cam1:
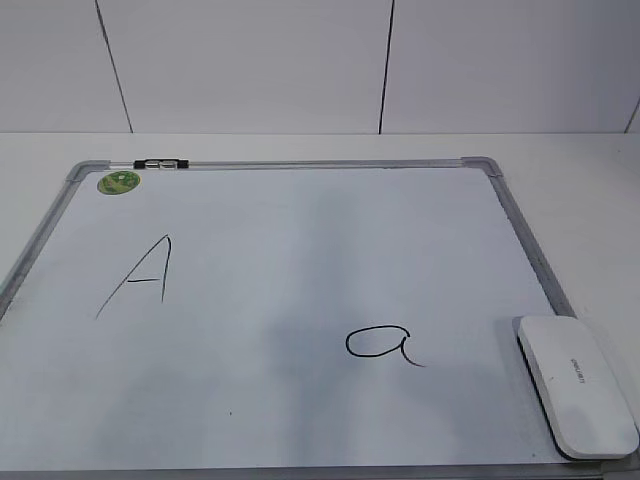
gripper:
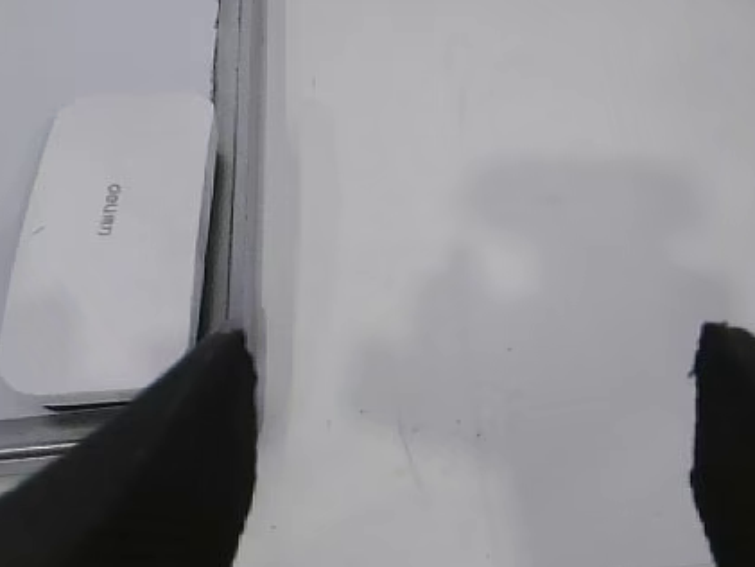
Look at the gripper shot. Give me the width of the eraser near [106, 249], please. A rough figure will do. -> Roughly 64 millimeters
